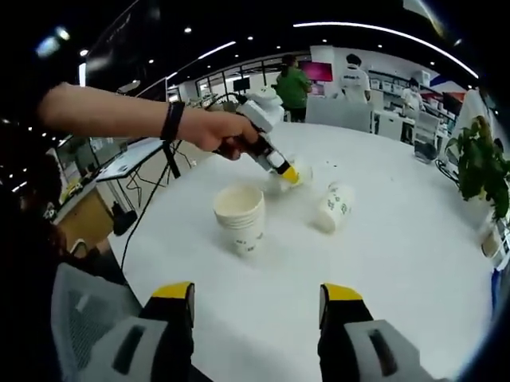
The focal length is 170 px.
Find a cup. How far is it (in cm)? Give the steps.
Position in the image: (240, 206)
Opposite edges: (217, 220), (264, 220)
Span in the image = 264 - 217 = 47 px
Physical span ≈ 6.5 cm
Depth = focal length · physical span / span in the image = 170 · 6.5 / 47 = 23.5 cm
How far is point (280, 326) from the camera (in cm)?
17.9
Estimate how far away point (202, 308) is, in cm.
21.2
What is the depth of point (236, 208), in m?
0.247
